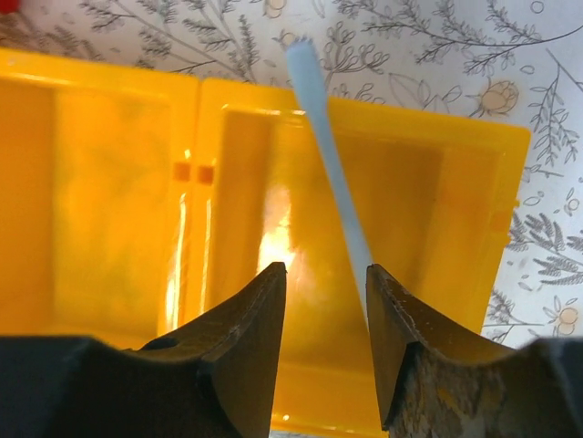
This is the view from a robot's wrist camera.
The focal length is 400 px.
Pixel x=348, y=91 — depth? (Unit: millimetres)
211 millimetres
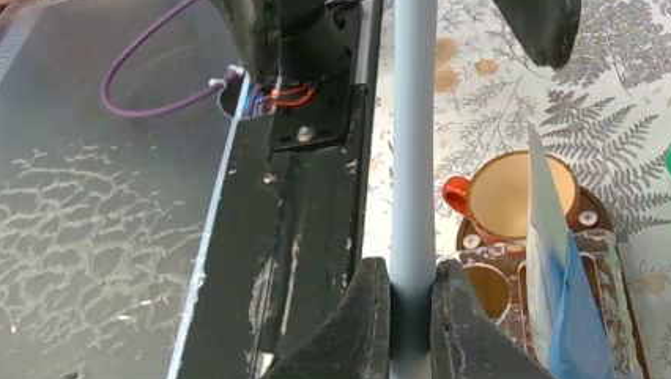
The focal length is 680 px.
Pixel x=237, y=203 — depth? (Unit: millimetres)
574 millimetres
